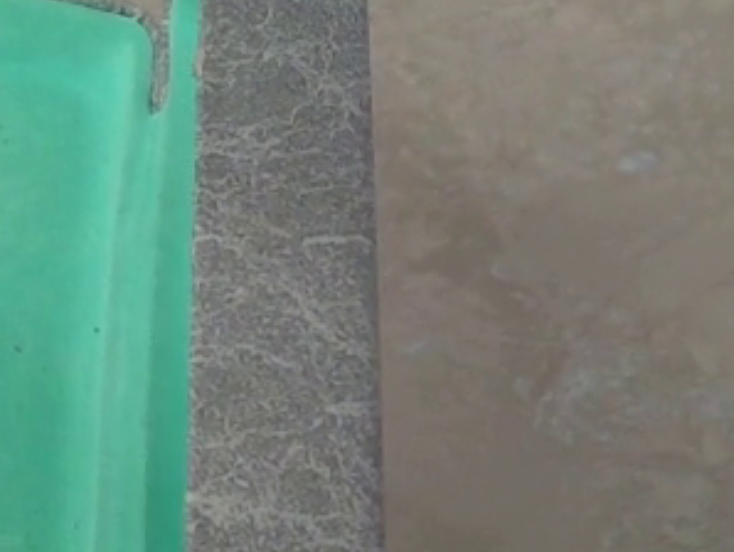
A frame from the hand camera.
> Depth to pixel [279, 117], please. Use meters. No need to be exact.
The camera is 0.09 meters from pixel [279, 117].
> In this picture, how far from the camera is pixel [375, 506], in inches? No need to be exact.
3 inches from the camera.
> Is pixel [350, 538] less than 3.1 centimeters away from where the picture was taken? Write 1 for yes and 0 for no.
0
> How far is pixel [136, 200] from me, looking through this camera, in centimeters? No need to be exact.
Depth: 16 centimeters.
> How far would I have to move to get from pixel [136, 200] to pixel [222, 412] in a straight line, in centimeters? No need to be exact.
roughly 9 centimeters
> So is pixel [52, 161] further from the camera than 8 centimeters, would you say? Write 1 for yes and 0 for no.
1
